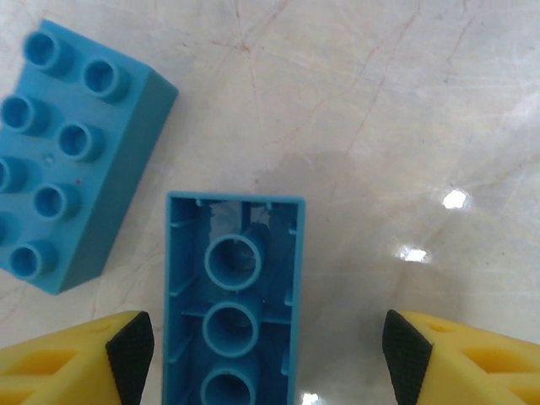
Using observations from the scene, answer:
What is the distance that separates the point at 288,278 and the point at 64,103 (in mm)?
73

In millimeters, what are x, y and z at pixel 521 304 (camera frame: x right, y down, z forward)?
(70, 27, 89)

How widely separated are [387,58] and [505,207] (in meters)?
0.052

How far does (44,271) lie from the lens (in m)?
0.081

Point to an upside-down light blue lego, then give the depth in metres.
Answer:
(229, 304), 0.084 metres

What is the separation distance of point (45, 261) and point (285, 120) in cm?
7.2

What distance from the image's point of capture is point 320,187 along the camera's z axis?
94 mm

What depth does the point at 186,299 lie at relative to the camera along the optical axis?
9.2 cm

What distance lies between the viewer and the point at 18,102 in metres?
0.080

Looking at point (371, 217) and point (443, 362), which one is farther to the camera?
point (371, 217)

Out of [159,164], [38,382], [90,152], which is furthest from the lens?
[159,164]

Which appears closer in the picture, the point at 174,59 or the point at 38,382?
the point at 38,382

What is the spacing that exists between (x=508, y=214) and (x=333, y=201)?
0.154ft

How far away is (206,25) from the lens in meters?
0.095

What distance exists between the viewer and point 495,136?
8.8 cm

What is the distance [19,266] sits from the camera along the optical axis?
0.083m

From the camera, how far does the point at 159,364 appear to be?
0.102 m

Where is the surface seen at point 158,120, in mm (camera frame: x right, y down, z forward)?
(-30, -23, 93)
